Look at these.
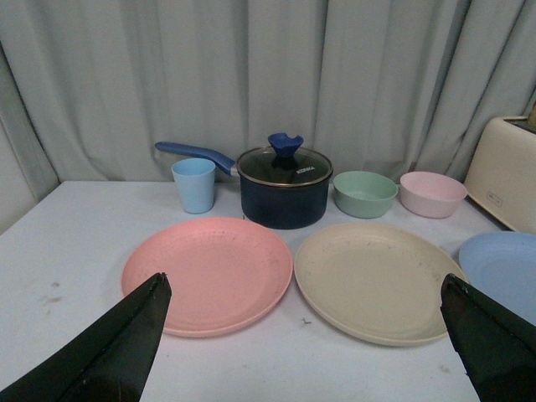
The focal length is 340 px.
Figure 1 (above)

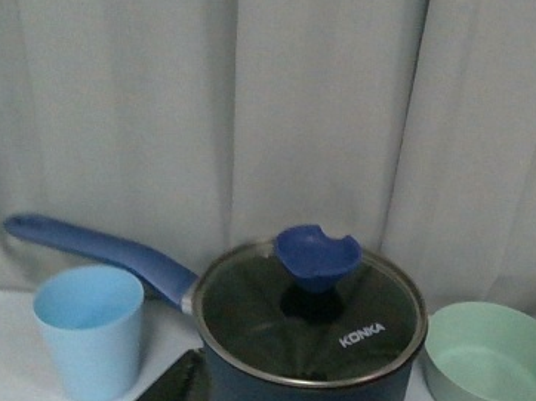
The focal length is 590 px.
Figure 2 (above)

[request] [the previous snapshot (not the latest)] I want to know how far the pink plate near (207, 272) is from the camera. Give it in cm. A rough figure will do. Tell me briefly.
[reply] Estimated at 48 cm.
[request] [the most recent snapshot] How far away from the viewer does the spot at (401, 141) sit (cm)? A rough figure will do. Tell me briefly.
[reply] 44 cm or so.
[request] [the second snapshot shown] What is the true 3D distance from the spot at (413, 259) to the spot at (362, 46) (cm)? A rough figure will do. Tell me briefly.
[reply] Somewhere around 19 cm.
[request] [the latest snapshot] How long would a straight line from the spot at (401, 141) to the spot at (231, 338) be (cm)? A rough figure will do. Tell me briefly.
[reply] They're about 19 cm apart.
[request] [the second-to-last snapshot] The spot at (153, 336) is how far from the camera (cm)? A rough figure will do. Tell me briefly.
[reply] It's 9 cm away.
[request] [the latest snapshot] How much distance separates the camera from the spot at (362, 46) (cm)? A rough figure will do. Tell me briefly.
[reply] The depth is 40 cm.
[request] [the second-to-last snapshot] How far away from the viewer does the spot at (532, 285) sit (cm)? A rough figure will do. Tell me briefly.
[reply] It's about 46 cm away.
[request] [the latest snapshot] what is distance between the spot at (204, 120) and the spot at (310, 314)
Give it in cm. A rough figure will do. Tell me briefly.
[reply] Approximately 16 cm.
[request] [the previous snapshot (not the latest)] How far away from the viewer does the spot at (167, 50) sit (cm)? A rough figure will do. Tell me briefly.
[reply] 55 cm or so.
